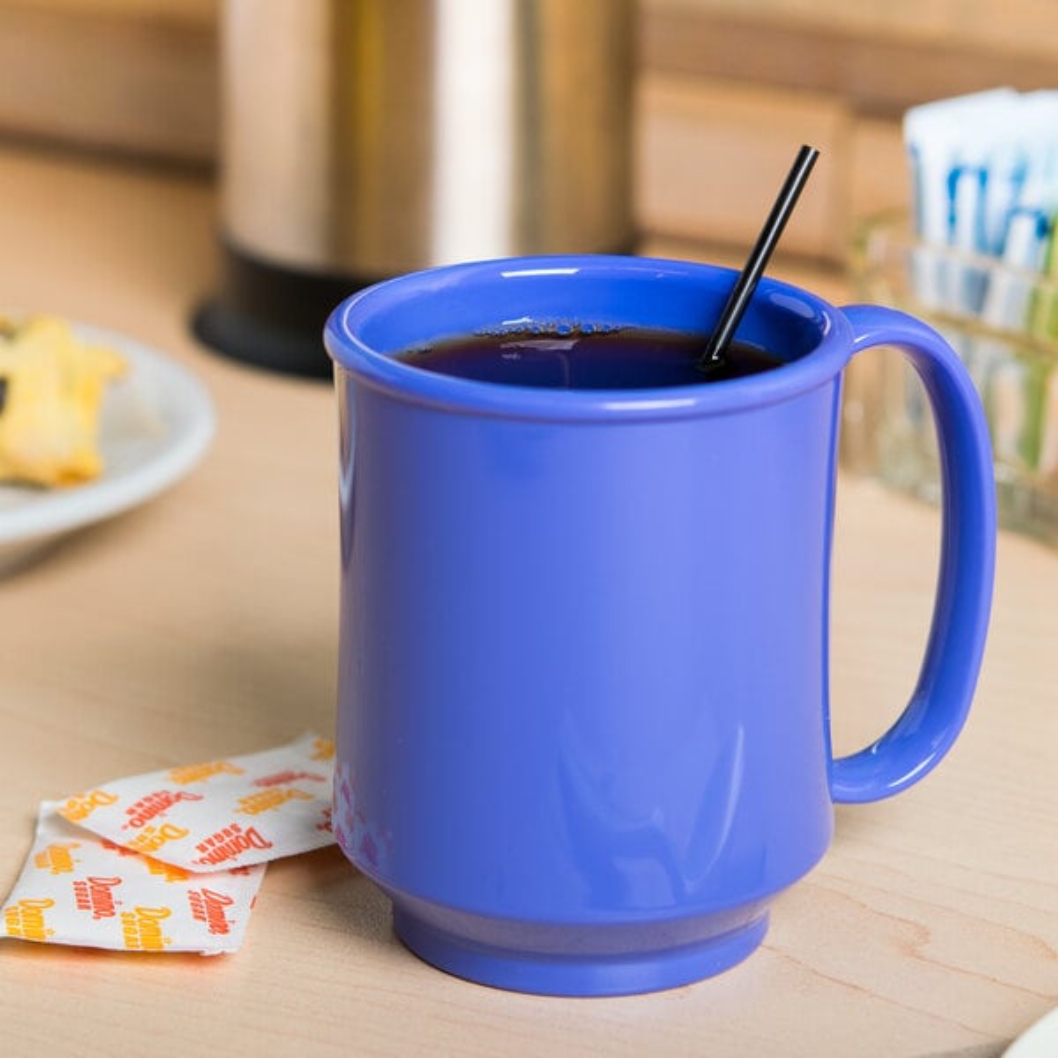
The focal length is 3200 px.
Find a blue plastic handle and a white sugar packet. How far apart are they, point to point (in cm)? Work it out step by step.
Blue plastic handle: pixel (954, 566), depth: about 51.6 cm
White sugar packet: pixel (217, 808), depth: about 54.7 cm
Difference across the image: about 12.9 cm
Depth difference = 54.7 - 51.6 = 3.1 cm
Total distance = sqrt(difference across the image^2 + depth difference^2) = sqrt(12.9^2 + 3.1^2) = 13.3 cm
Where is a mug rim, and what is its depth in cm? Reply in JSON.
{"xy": [579, 399], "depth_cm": 45.8}
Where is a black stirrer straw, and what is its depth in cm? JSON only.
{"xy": [757, 260], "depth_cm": 49.7}
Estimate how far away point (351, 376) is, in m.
0.478
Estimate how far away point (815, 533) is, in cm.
48.8
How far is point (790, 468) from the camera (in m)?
0.477
